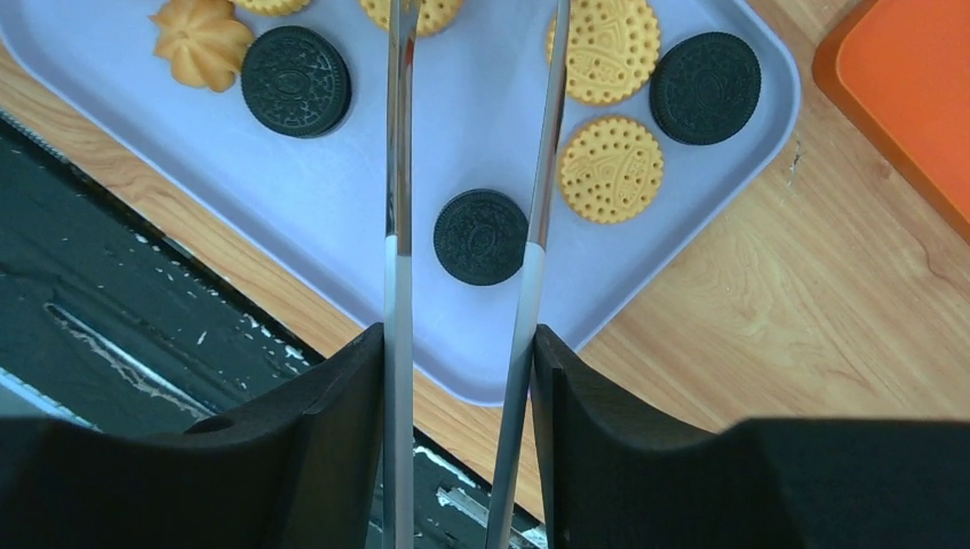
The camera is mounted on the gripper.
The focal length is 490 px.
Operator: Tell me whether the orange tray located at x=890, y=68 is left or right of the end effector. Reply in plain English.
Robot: right
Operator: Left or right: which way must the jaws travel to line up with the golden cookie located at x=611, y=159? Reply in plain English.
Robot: I'd say right.
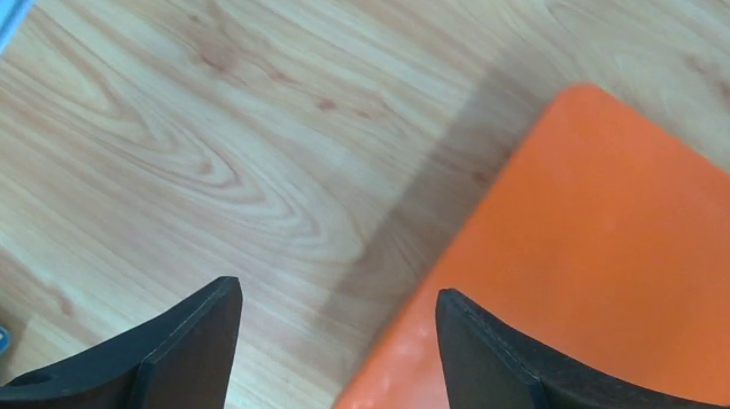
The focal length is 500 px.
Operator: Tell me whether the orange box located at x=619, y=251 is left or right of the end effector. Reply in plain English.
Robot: right
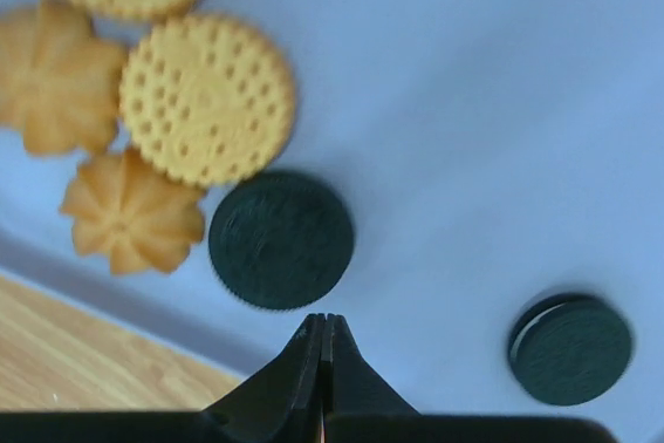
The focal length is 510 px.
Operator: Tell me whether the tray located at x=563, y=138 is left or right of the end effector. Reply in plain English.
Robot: right
